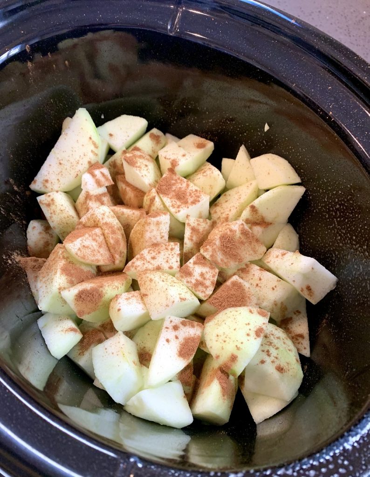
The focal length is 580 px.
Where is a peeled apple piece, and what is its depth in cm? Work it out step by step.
Pixel: (70, 155)
Edge pixels: (44, 193), (92, 121)
Size in the image = sqrt((92 - 44)^2 + (193 - 121)^2) = 87 px
Actual size: about 5.2 cm
Depth = focal length * actual size / size in the image = 580 * 5.2 / 87 = 34.7 cm
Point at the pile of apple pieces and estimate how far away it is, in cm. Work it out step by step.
Pixel: (171, 271)
Edge pixels: (58, 139), (285, 404)
Size in the image = sqrt((285 - 58)^2 + (404 - 139)^2) = 349 px
Actual size: about 19.3 cm
Depth = focal length * actual size / size in the image = 580 * 19.3 / 349 = 32.1 cm
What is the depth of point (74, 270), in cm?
31.0
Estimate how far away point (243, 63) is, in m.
0.33
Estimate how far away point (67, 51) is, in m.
0.34
